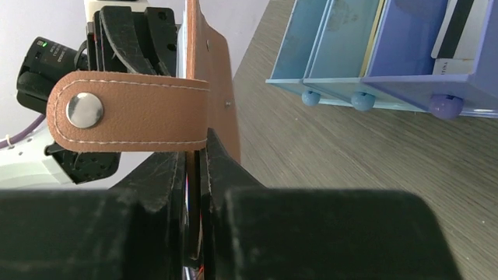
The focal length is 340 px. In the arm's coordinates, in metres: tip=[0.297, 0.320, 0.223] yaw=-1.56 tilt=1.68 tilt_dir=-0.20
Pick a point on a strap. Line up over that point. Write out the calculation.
Strap: at (134, 110)
Going straight down, the gripper lands at: (493, 247)
Error right in the picture ≈ 0.037 m (as if seen from straight overhead; perspective puts the point's pixel left of the landing spot)
Error up in the picture ≈ -0.043 m (as if seen from straight overhead; perspective puts the point's pixel above the landing spot)
Picture right, in the arm's axes = (cos(yaw), sin(yaw)) = (cos(-1.56), sin(-1.56)) = (0.011, -1.000)
Picture up, in the arm's axes = (-sin(yaw), cos(yaw)) = (1.000, 0.011)
Move = error right × picture right + error up × picture up = 0.037 × (0.011, -1.000) + (-0.043) × (1.000, 0.011) = (-0.043, -0.037) m
Goal = tip + move = (0.297, 0.320) + (-0.043, -0.037) = (0.254, 0.283) m
Distance to move = √((-0.043)² + (-0.037)²) = 0.057 m
Lined up already (within 0.02 m)? 0.057 ≥ 0.02, so no
